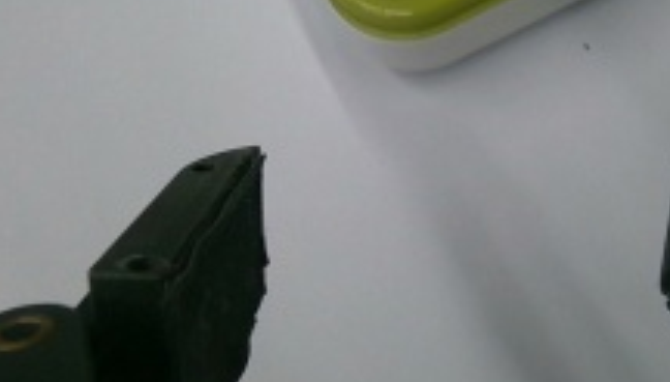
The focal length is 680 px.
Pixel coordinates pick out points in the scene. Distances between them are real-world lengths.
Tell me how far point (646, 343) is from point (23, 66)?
204 mm

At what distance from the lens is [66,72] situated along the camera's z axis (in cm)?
22.2

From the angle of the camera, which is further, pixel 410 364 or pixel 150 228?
pixel 410 364

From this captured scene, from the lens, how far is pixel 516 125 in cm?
17.7

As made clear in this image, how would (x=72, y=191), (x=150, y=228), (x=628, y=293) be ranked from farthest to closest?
(x=72, y=191) → (x=628, y=293) → (x=150, y=228)

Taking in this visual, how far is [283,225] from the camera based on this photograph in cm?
18.9

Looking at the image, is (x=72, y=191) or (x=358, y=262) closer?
(x=358, y=262)

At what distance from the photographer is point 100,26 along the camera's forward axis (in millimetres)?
223

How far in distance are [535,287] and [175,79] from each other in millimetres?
122

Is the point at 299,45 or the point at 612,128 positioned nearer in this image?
the point at 612,128

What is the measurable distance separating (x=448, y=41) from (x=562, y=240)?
0.190 ft

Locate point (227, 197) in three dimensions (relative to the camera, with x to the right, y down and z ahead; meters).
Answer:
(-0.013, 0.001, 0.088)

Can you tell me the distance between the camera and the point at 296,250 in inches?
7.34

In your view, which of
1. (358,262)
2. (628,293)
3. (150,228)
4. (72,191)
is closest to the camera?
(150,228)

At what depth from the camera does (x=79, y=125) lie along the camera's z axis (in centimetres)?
21.5

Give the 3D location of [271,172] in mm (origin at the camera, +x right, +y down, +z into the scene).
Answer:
(-17, -6, 194)

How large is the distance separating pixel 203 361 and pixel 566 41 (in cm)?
14.1

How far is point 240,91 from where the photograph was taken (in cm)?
20.3

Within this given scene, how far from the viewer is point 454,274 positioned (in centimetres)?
17.3

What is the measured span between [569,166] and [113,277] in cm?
13.1

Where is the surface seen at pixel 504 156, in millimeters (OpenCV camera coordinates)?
(45, -9, 176)

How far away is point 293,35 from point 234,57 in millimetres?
19

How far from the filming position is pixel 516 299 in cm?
16.7
